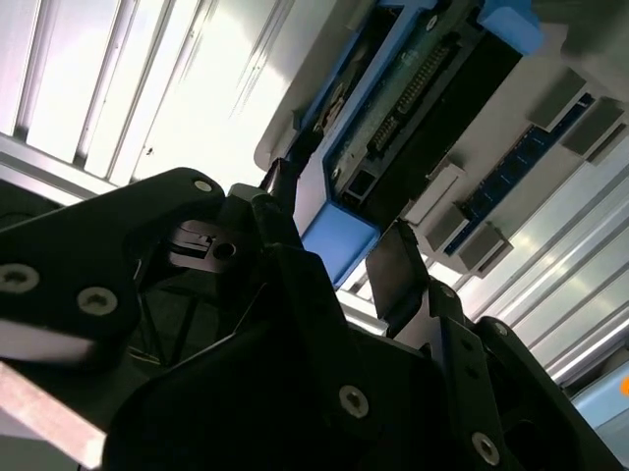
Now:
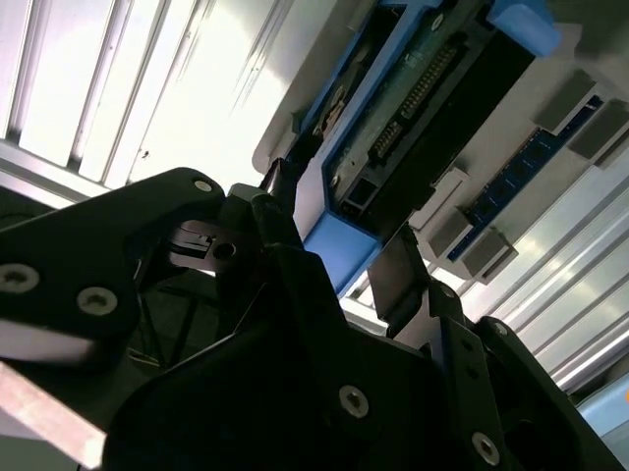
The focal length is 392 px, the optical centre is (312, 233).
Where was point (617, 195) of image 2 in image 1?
[609, 191]
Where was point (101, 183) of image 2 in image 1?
[106, 179]
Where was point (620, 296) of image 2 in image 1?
[612, 291]
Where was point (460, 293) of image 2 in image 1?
[457, 289]
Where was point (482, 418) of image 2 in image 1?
on the gripper
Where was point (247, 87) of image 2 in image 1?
[249, 86]
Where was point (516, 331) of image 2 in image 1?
[512, 325]
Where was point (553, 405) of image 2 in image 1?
on the gripper
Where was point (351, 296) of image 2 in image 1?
[350, 290]
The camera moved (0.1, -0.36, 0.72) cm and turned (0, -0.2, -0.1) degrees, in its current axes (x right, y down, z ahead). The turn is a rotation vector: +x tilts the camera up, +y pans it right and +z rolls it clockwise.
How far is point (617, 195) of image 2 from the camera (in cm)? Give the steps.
Same point in image 1: (609, 191)
Lens distortion: small
Without the rotation = (609, 191) rotated by (0, 0.2, 0.1) degrees = (611, 191)
Disparity in x = 611 - 617 = -6 px, too small to triangulate
Depth ≈ 29.8 cm
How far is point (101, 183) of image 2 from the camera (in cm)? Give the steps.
Same point in image 1: (106, 179)
Lens distortion: small
Without the rotation = (106, 179) rotated by (0, 0.2, 0.1) degrees = (108, 179)
Disparity in x = 108 - 101 = 7 px, too small to triangulate
Depth ≈ 28.1 cm
